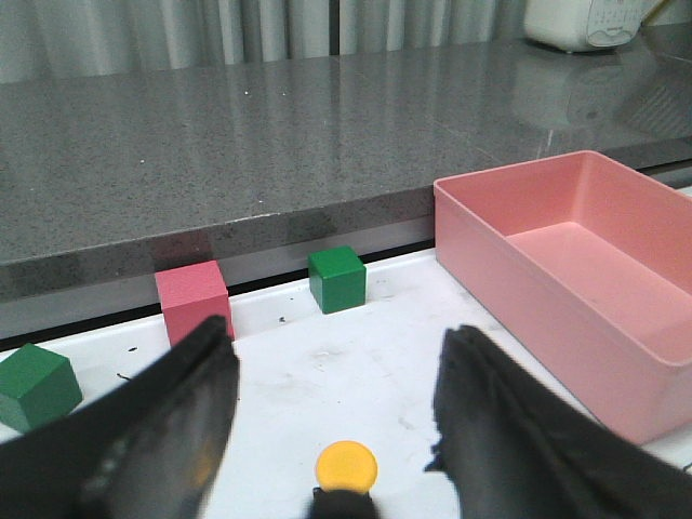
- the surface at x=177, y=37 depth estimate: 100.9 centimetres
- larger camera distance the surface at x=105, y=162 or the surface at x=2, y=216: The surface at x=105, y=162
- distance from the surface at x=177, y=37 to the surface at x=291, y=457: 85.3 centimetres
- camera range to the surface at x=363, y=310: 56.5 centimetres
